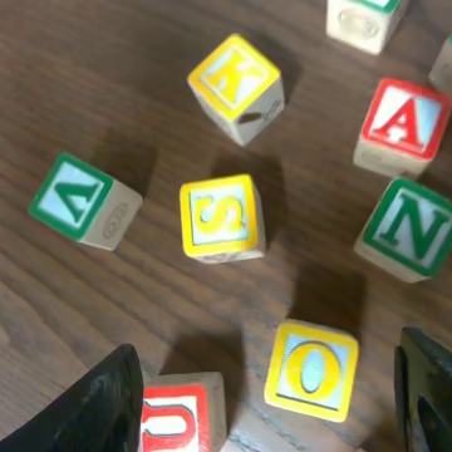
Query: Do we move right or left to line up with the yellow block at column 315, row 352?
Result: Right.
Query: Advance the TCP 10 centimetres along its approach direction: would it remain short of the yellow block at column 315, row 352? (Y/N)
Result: N.
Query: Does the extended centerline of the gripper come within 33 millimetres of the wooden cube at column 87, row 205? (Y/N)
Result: N.
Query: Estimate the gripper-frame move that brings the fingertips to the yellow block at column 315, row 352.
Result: Right by 0.021 metres; down by 0.032 metres; forward by 0.043 metres.
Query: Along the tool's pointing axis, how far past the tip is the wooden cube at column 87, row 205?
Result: 0.085 metres.
